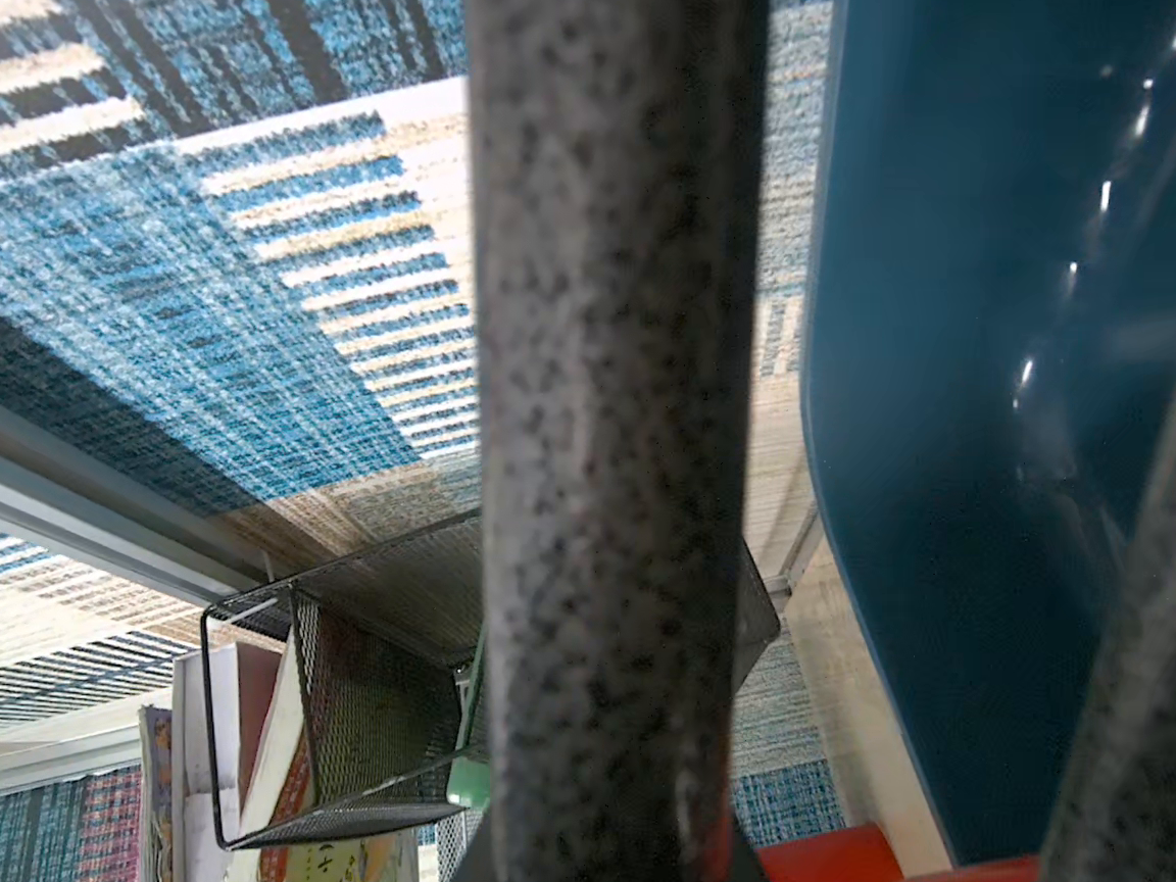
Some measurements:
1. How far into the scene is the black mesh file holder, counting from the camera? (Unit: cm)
51.5 centimetres
